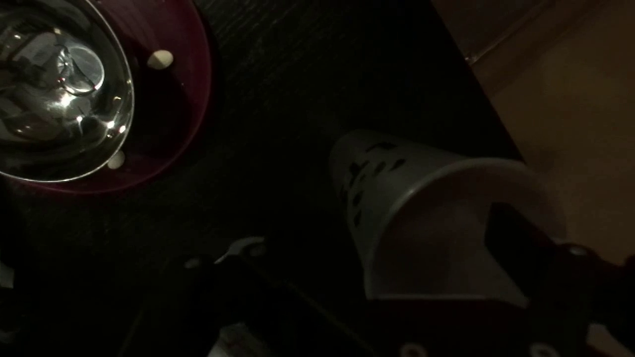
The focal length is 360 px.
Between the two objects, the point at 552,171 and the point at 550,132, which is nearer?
the point at 552,171

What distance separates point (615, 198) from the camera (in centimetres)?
40.2

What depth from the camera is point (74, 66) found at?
25.2 centimetres

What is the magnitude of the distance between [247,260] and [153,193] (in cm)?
22.1

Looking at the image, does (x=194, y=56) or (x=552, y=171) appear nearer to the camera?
(x=194, y=56)

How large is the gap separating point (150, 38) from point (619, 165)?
0.504 meters

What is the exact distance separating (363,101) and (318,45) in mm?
59

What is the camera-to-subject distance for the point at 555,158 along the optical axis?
1.604 feet

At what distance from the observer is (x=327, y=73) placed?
296mm

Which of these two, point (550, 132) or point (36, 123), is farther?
point (550, 132)

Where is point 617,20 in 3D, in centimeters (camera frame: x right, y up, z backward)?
(49.4, 26.6, -60.5)

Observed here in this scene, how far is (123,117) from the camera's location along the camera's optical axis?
0.217m

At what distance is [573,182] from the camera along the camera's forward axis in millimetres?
446

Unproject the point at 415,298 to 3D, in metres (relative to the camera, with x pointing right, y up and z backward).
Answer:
(0.026, -0.032, -0.098)

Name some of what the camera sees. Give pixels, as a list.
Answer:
- grey cup (417, 163)

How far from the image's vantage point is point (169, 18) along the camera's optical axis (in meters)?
0.257

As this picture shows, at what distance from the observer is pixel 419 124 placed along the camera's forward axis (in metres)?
0.326

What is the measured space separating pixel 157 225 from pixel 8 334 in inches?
5.83
